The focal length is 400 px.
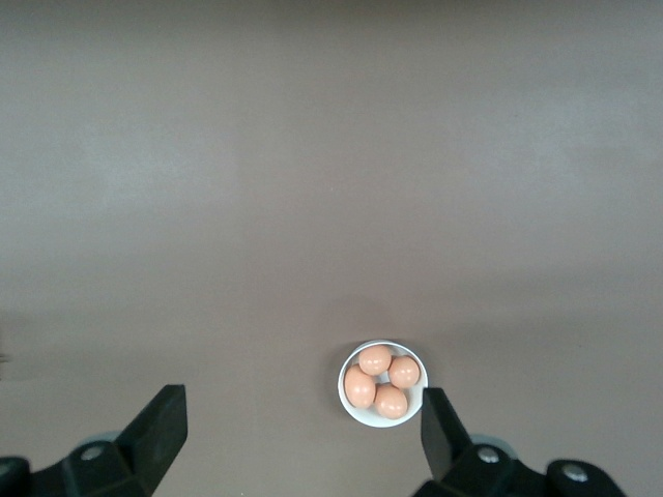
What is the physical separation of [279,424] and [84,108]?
1.680 ft

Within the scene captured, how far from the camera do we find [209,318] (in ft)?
1.847

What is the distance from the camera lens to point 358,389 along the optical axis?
20.69 inches

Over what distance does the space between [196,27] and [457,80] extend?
34.7 cm

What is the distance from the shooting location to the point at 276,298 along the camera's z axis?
55.9cm

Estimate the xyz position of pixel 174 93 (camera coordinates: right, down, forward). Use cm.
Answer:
(-21.1, -20.7, 52.6)

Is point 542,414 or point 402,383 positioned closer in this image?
point 402,383

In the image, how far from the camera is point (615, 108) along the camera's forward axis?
52.8 cm

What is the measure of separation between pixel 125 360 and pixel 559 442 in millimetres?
642

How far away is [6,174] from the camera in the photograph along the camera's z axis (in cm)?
54.0

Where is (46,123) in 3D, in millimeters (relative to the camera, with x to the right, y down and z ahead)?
(-385, -169, 531)

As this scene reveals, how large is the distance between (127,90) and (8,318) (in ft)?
1.195

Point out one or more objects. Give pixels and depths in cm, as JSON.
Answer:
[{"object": "bowl", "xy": [363, 417], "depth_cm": 53.3}]

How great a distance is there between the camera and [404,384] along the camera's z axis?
1.703 feet

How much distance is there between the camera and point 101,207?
1.787ft

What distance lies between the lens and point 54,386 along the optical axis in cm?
57.6
